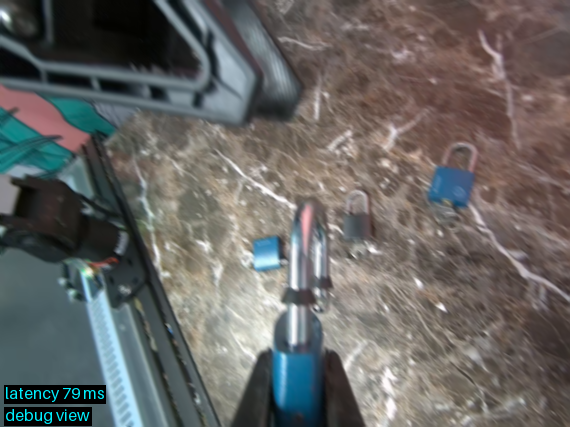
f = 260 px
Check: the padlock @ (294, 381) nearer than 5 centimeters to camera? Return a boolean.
false
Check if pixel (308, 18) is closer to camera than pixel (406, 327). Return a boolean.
false
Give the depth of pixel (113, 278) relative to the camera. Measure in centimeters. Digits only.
41.4
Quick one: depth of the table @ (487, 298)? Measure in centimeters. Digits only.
22.9
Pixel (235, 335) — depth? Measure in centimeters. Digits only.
31.2
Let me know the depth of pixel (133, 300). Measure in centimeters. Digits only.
39.2
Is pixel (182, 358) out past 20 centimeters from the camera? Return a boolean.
true
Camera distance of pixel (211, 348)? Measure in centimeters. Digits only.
31.8
